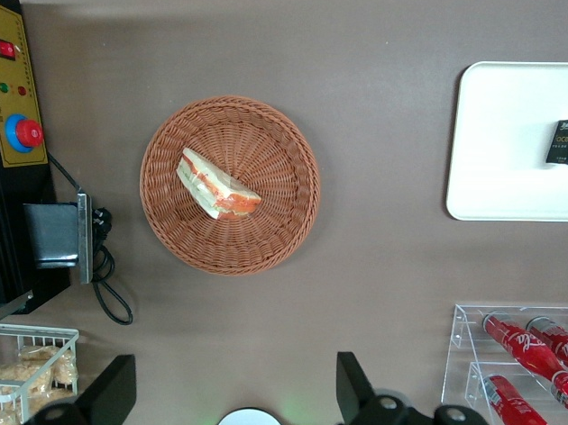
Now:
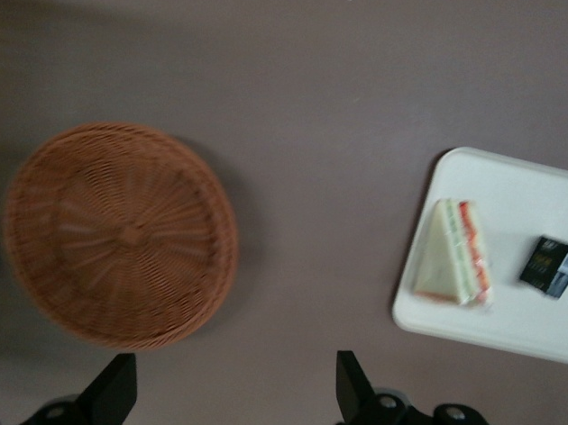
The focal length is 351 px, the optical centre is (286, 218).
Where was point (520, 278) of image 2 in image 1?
[547, 161]
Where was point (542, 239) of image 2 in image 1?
[559, 122]
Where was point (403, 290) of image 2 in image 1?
[452, 188]
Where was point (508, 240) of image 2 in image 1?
[530, 130]
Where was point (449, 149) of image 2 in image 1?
[469, 66]
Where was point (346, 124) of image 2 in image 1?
[383, 64]
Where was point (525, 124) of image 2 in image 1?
[528, 31]
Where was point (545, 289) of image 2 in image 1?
out of view
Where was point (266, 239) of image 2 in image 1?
[336, 169]
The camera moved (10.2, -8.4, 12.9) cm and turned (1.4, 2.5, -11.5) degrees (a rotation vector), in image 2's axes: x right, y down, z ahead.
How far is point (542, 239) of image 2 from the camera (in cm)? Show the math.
Match in image 1: (559, 122)
Lens distortion: small
With the camera's turn undone = (559, 122) rotated by (-1.4, -2.5, 11.5) degrees = (546, 187)
Parallax in y = 187 - 239 = -52 px
Pixels from centre = 187 - 218 = -31 px
Depth = (focal length × move down - pixels from centre × move ahead) / parallax = (351 × (-8.4) - (-31) × 12.9) / (-52) = (-2948.4 - (-399.9)) / (-52) = -2548.5 / (-52) = 49.0 cm
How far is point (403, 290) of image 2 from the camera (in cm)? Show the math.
Match in image 1: (452, 188)
Lens distortion: small
With the camera's turn undone = (452, 188) rotated by (-1.4, -2.5, 11.5) degrees = (435, 229)
Parallax in y = 229 - 290 = -61 px
Pixels from centre = 229 - 218 = 11 px
Depth = (focal length × move down - pixels from centre × move ahead) / parallax = (351 × (-8.4) - 11 × 12.9) / (-61) = (-2948.4 - 141.9) / (-61) = -3090.3 / (-61) = 50.7 cm
